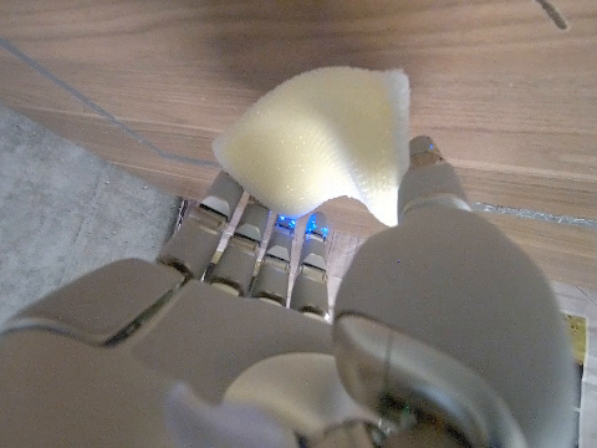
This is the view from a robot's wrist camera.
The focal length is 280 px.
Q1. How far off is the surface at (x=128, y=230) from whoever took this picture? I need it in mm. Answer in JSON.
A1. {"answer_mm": 624}

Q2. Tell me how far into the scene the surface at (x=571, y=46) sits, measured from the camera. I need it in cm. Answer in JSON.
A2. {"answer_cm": 11.2}

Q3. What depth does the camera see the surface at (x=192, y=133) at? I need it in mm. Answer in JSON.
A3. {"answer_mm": 300}

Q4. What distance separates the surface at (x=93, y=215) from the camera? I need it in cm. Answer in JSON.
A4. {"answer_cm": 54.8}

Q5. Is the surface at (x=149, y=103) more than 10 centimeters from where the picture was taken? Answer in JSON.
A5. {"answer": true}

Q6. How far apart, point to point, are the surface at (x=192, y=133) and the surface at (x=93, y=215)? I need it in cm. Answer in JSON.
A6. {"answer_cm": 39.0}

